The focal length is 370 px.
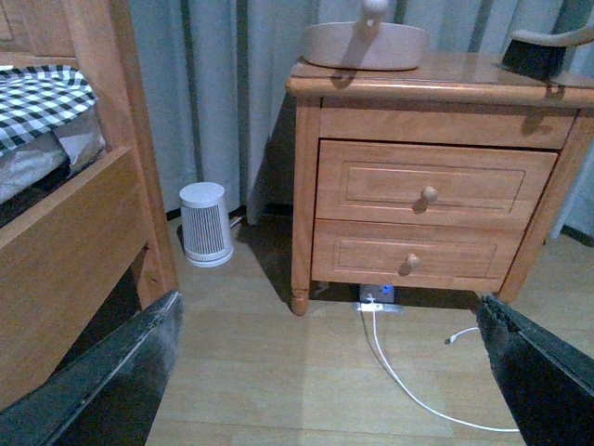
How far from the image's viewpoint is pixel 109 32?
462mm

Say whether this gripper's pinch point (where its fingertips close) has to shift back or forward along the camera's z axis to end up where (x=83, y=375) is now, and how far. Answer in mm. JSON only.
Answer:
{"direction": "back", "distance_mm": 34}

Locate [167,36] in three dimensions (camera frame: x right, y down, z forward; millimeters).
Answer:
(-288, -426, 818)

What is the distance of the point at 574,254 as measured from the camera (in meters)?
0.936

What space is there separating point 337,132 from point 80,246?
39.1cm

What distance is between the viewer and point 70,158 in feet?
1.449

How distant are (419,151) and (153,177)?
440 mm

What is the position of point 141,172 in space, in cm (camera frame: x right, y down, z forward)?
(-23.5, -8.4, 55.9)

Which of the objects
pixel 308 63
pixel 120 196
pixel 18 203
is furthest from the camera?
pixel 308 63

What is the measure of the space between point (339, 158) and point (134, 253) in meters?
0.352

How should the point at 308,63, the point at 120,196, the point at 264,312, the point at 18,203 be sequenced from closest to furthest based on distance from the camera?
the point at 18,203 → the point at 120,196 → the point at 308,63 → the point at 264,312

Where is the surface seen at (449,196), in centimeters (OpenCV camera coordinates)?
(25.9, -5.3, 62.6)

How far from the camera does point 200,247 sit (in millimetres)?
965

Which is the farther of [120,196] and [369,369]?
[369,369]

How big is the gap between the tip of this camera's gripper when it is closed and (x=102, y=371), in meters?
0.056

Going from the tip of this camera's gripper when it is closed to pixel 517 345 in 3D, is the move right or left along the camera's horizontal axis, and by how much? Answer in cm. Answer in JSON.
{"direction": "right", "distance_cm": 4.1}

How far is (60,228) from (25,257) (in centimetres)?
5.2

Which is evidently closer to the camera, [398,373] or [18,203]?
[18,203]

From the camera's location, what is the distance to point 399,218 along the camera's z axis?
65.8 centimetres

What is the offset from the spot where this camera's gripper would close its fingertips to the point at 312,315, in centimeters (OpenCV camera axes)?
(2.5, 16.8, 70.2)

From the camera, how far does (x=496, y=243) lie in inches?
26.42

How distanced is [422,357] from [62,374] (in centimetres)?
73.5

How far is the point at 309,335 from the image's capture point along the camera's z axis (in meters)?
0.756

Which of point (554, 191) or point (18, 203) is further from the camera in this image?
point (554, 191)

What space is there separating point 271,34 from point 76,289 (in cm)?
67.4

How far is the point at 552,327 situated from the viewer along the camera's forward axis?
72.3cm

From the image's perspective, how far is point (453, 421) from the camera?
0.606 metres
